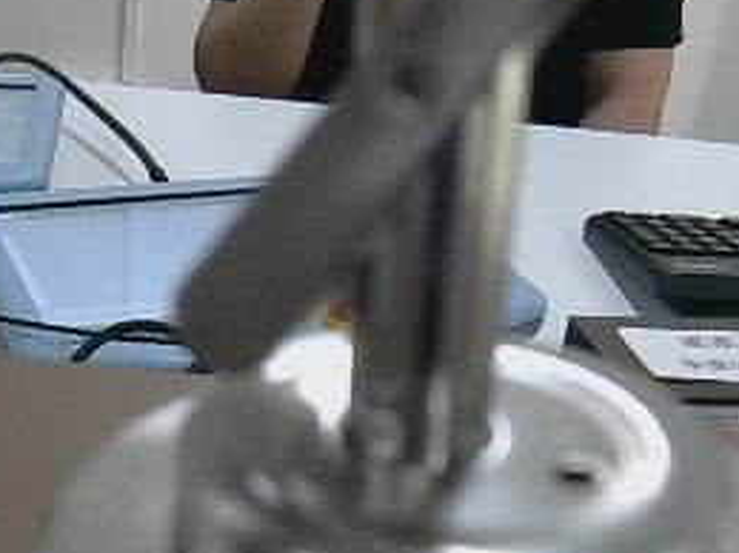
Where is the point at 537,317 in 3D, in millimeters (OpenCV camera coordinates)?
(91, 23, 737)

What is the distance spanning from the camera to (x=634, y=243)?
0.86 metres

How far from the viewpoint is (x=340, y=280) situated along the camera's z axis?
0.15 metres

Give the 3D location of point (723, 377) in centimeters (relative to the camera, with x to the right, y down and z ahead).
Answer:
(15.6, 4.6, 60.2)

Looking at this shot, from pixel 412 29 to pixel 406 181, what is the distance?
1.6 centimetres

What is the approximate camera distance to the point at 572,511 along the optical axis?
159 mm

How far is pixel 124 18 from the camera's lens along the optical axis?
7.704ft

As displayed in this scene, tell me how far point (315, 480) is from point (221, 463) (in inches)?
0.50

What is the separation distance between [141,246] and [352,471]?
604mm

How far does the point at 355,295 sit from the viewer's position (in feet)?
0.52

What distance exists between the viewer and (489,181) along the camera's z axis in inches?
5.93

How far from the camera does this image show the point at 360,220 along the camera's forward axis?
0.489 feet

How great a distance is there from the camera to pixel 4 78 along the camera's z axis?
3.240ft

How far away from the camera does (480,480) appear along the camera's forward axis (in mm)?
164

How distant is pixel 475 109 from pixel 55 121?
81.0 cm

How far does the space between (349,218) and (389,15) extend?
0.86 inches

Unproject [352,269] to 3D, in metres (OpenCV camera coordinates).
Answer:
(-0.002, -0.001, 0.155)
